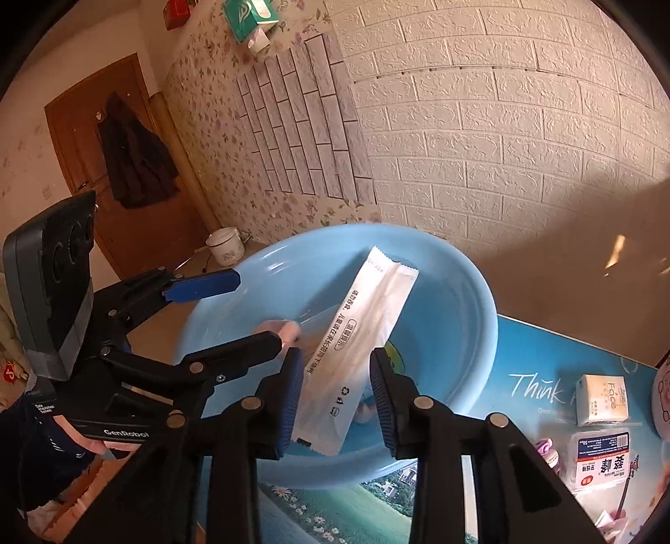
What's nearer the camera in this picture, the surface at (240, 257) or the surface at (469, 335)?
The surface at (469, 335).
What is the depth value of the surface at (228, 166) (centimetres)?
About 128.2 cm.
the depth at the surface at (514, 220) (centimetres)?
About 50.6 cm.
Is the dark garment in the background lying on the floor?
No, the dark garment is hanging on the door.
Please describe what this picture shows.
A black gripper is positioned around a white printed packet above a round blue basin on a picture-printed surface, with small boxes to the right and a brown door in the background.
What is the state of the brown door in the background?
Shut.
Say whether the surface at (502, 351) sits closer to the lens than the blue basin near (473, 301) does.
No.
